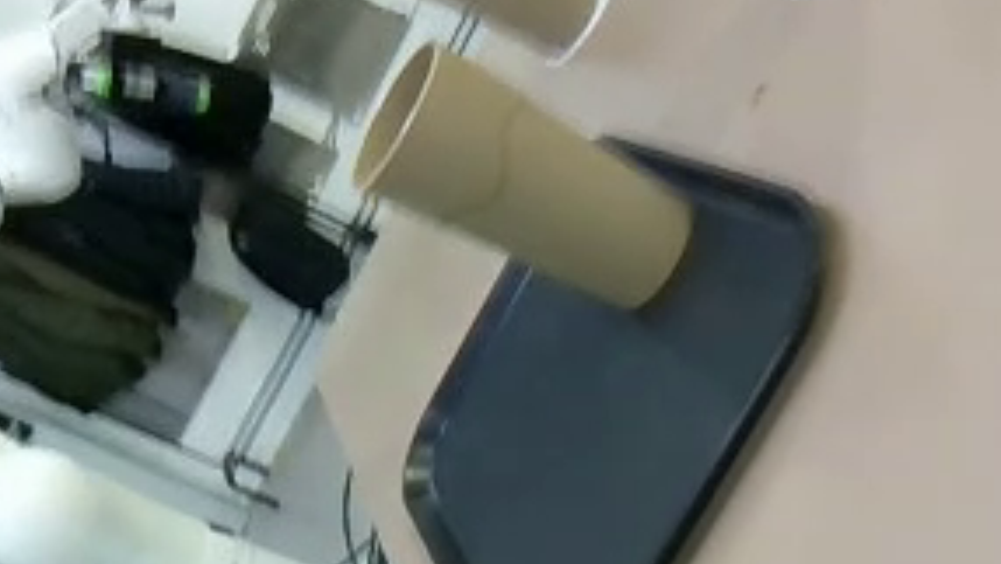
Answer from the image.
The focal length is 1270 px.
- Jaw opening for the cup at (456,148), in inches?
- 2.6in
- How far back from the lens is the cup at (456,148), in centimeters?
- 57.0cm
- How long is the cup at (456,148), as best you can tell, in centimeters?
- 16.9cm
